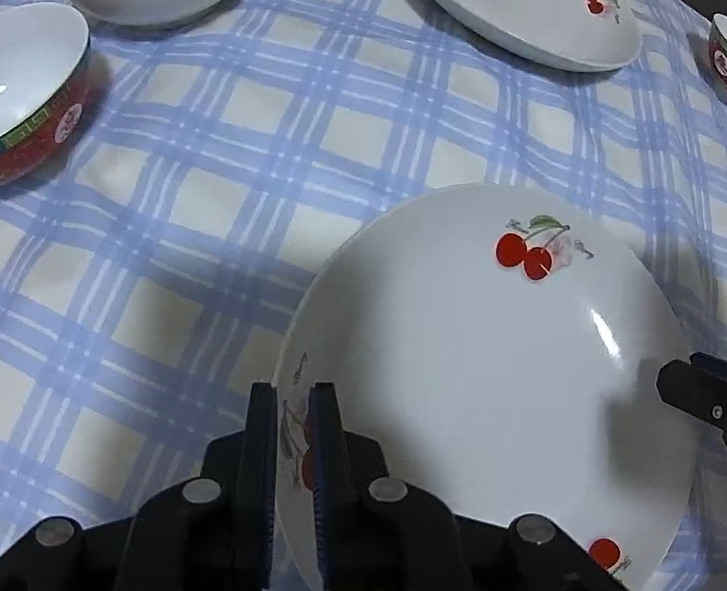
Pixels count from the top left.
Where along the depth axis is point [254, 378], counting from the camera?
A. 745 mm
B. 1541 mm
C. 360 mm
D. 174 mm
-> D.
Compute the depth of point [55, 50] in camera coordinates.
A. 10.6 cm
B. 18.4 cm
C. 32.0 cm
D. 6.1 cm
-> B.
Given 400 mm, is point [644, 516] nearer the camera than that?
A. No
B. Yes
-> B.
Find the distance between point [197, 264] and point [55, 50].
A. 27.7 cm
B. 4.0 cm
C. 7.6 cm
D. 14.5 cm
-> D.
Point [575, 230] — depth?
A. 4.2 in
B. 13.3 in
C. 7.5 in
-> C.
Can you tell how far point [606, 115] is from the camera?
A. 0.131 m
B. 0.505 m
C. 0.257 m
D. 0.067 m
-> C.
